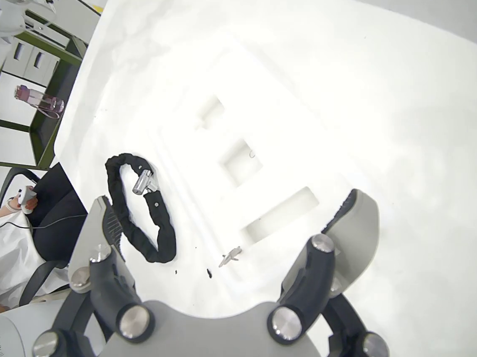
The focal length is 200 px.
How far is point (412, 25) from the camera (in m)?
0.188
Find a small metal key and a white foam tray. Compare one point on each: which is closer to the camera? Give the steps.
Small metal key: at (230, 256), depth ≈ 30.6 cm
White foam tray: at (276, 109), depth ≈ 23.8 cm
Depths: 23.8 < 30.6
Answer: white foam tray
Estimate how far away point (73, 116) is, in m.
0.592
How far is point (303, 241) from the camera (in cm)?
21.8
